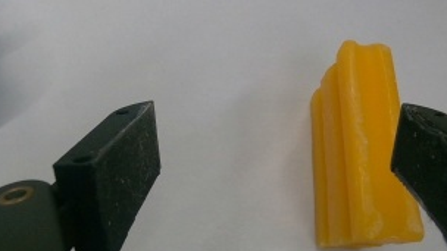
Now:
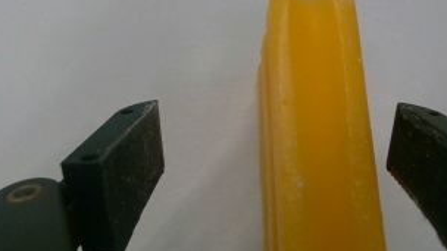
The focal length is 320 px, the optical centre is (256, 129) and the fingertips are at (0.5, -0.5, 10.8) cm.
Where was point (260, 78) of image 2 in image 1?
[320, 98]
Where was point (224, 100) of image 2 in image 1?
[286, 114]
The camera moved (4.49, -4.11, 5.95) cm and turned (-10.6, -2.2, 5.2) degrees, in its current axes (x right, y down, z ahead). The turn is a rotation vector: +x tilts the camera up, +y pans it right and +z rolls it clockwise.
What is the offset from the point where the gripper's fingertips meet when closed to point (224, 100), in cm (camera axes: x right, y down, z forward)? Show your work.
Same point in image 1: (286, 114)
Lens distortion: small
With the camera's turn undone = (286, 114) rotated by (10.6, 2.2, -5.2) degrees = (295, 50)
Shift in x = 295 − 224 = 71 px
Pixels from centre = 295 − 256 = 39 px
Depth = (focal length × move right − pixels from centre × move ahead) / shift = (320 × 4.49 − 39 × 5.95) / 71 = (1436.8 − 232.05) / 71 = 1204.75 / 71 = 17.0 cm
Right of the camera = (x − centre x) × depth / focal length = (224 − 256) × 17.0 / 320 = -1.7 cm
Down from the camera = (y − centre y) × depth / focal length = (100 − 129) × 17.0 / 320 = -1.5 cm
Offset = (right, down, depth) − fingertips = (-1.7, -1.5, 17.0) − (0.5, -0.5, 10.8) = (-2.2, -1.0, 6.2) cm
Between the fingers? no
